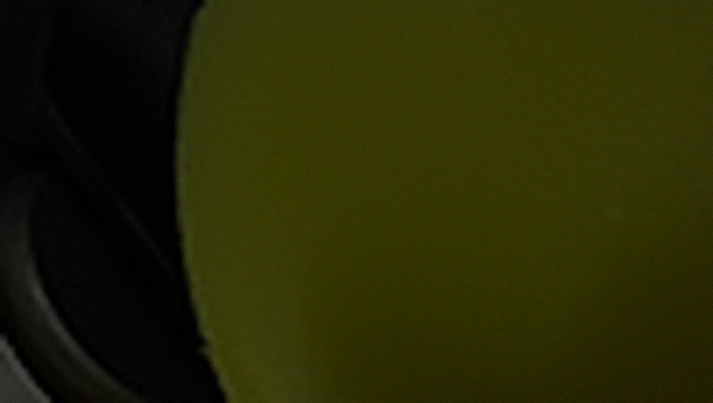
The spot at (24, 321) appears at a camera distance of 17.3 cm.
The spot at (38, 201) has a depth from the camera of 19.9 cm.
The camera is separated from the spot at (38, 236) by 19.0 cm.
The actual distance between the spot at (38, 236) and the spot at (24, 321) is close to 3.0 cm.
